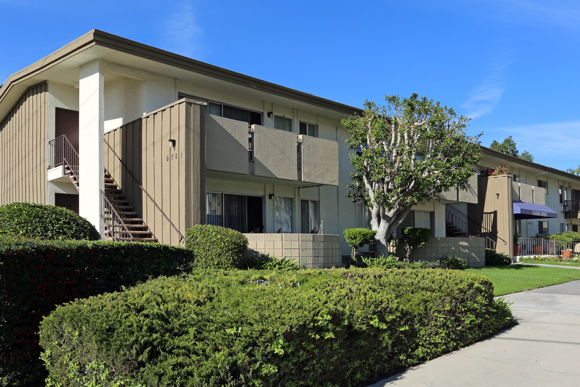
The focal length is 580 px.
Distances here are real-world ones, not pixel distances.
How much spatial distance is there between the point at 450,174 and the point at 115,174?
34.3 feet

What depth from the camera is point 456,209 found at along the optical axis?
103ft

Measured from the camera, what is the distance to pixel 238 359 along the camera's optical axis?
493 centimetres

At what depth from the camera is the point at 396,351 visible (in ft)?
23.6

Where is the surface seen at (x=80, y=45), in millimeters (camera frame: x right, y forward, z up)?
(-5107, 14059, 3595)

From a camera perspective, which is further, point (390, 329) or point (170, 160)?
point (170, 160)

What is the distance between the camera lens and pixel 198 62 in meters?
15.9

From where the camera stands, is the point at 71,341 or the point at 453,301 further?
the point at 453,301

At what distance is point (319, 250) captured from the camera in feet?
48.5

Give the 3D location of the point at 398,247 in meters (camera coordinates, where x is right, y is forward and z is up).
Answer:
(4.09, 22.14, -2.04)

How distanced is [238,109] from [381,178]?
17.0 feet

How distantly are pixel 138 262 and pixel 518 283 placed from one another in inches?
501

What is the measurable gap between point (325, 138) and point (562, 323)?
493 inches

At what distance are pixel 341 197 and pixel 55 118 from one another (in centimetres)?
1035

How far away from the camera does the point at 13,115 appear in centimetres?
2052

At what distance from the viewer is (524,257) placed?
1283 inches

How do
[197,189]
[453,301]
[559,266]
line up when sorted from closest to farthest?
[453,301] → [197,189] → [559,266]

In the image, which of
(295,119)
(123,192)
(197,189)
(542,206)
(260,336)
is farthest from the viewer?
(542,206)

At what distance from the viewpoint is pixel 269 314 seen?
5.60 m

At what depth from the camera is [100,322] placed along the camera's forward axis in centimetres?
541

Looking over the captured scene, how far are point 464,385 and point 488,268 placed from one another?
62.6ft

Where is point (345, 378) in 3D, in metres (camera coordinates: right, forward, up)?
(0.59, 6.23, -1.95)

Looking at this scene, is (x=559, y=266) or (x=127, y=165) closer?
(x=127, y=165)
